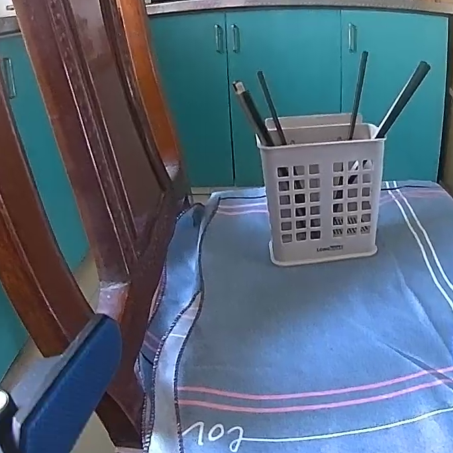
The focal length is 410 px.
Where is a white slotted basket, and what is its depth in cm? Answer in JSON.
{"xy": [322, 179], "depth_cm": 45.3}
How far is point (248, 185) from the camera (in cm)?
165.7
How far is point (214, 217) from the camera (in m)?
0.57
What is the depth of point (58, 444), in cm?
6.8
